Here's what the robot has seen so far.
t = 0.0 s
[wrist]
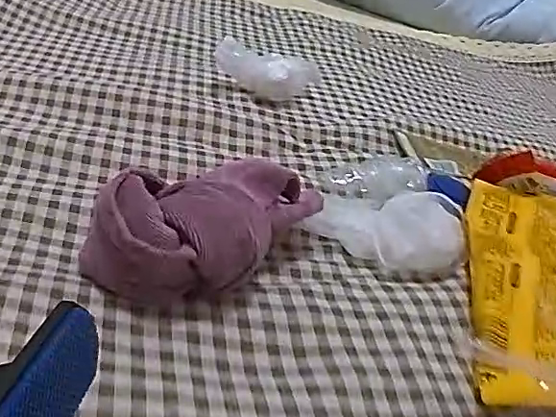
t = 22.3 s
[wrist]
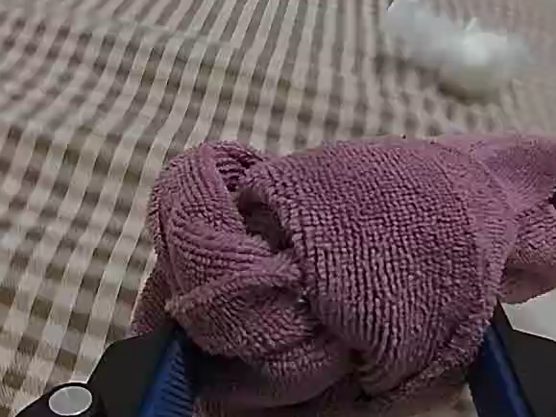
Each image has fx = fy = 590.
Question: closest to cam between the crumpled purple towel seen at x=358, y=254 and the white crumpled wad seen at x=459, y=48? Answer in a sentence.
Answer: The crumpled purple towel seen at x=358, y=254 and the white crumpled wad seen at x=459, y=48 differ in depth, and the closer of them is the crumpled purple towel.

